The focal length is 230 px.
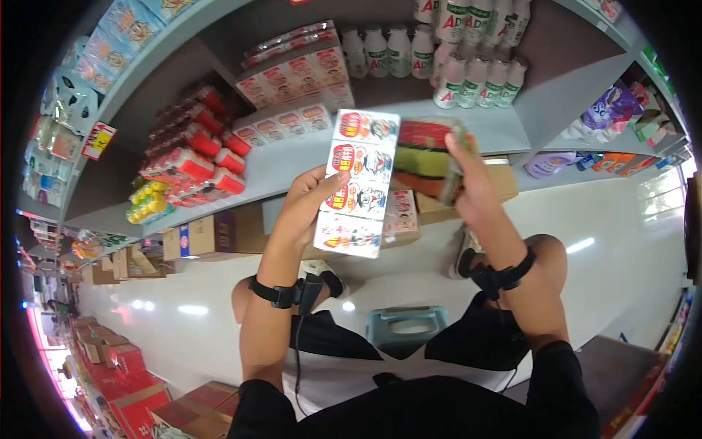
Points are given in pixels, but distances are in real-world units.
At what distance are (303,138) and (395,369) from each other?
1.743 ft

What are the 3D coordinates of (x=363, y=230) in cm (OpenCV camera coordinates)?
(0.4, 0.2, 29.5)

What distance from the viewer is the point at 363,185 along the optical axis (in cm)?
29.3

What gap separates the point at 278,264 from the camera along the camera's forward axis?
30.1 cm

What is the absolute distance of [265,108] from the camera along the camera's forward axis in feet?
1.24

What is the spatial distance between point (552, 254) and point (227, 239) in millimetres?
853

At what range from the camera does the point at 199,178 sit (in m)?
0.36

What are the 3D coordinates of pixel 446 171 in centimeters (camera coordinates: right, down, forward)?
(12.8, -8.6, 31.0)

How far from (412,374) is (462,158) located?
389 mm

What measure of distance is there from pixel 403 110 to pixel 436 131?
0.17 metres

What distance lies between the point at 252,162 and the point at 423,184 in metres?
0.38

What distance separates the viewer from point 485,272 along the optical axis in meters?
0.32

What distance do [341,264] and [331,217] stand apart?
0.64 metres

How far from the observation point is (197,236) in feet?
1.94

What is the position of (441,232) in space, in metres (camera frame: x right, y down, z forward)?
(0.324, 0.014, 0.854)

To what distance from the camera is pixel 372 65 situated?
1.334 ft

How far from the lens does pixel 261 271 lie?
0.31m

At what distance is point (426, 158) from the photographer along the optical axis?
31.2cm
